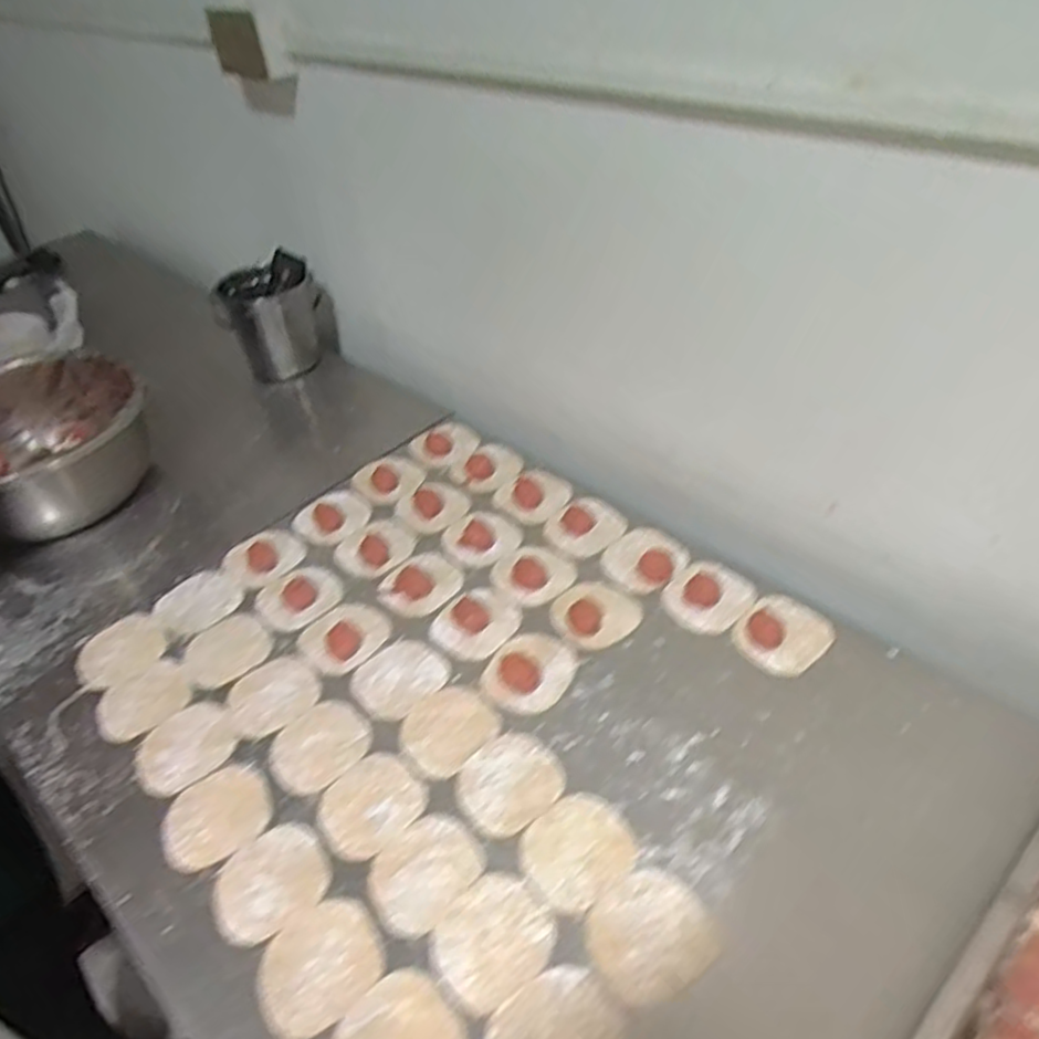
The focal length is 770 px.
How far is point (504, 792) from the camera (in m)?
0.634
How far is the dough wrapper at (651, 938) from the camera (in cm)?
54.0
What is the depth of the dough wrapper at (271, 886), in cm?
59.1
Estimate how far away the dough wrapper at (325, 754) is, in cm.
67.8
